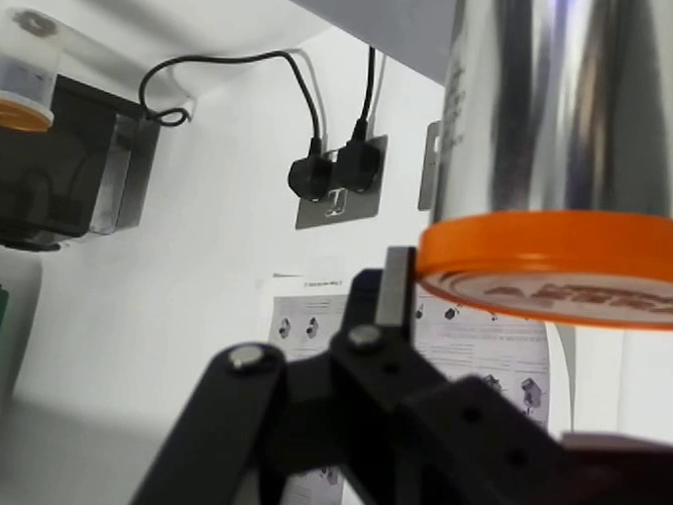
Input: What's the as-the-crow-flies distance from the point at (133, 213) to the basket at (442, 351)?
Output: I'd need a view that shows the basket, and this one doesn't.
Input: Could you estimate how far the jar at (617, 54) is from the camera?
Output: 12.5 cm.
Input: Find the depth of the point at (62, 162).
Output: 115.4 cm.
